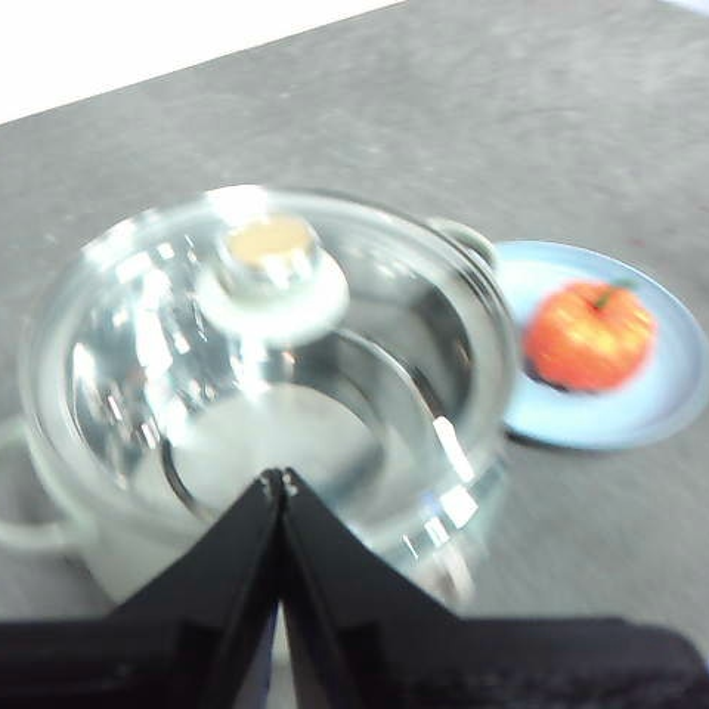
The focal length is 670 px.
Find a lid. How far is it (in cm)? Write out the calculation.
Position in the image: (248, 328)
Edges: (23, 349), (511, 377)
Size in pixels = sqrt((511 - 23)^2 + (377 - 349)^2) = 489 px
Real size ≈ 23.7 cm
Depth = focal length * real size / size in pixels = 670 * 23.7 / 489 = 32.5 cm
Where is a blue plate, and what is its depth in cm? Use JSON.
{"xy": [637, 414], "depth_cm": 45.5}
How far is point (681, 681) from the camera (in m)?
0.052
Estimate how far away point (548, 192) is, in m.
0.638
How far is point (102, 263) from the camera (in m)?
0.376
